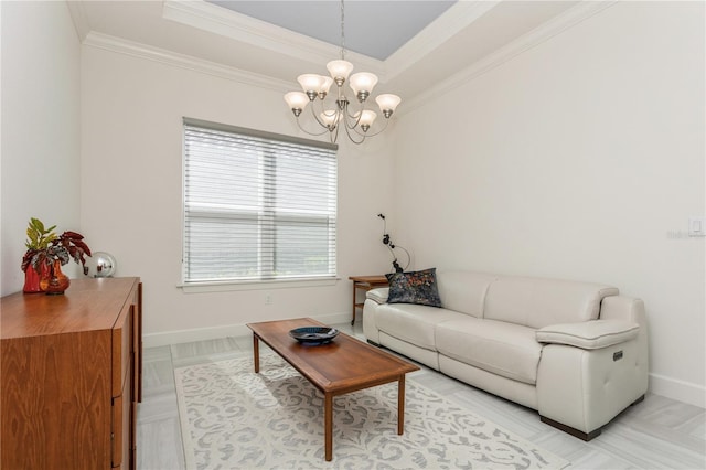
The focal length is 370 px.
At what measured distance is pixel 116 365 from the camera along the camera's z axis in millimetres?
1122

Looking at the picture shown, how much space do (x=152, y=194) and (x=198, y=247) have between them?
27.3 inches

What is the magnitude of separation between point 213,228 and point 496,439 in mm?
3303

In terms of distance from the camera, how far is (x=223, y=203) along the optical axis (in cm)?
409

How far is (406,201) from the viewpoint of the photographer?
5027mm

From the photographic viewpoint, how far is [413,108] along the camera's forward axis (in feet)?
16.1

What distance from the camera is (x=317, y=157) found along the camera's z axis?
15.4ft

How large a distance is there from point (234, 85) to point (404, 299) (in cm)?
301

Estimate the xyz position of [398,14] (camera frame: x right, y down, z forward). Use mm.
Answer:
(425, -2044, 3412)

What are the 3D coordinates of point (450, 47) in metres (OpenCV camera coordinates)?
(0.96, -1.84, 3.61)

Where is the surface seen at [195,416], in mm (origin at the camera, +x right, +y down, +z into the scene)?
(-979, 1131, 2289)

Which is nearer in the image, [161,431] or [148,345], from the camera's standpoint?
[161,431]

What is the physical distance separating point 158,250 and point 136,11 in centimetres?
215

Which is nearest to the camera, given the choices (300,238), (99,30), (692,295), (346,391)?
(346,391)

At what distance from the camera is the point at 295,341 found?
8.46 ft

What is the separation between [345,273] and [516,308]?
2.33 metres

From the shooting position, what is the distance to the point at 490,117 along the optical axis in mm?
3832

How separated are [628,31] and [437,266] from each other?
280cm

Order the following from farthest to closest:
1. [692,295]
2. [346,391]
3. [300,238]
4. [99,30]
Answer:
[300,238] > [99,30] > [692,295] > [346,391]

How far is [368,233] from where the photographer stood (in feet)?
16.6

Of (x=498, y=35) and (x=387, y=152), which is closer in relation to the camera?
(x=498, y=35)

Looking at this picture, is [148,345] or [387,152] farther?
[387,152]

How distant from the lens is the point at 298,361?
219cm
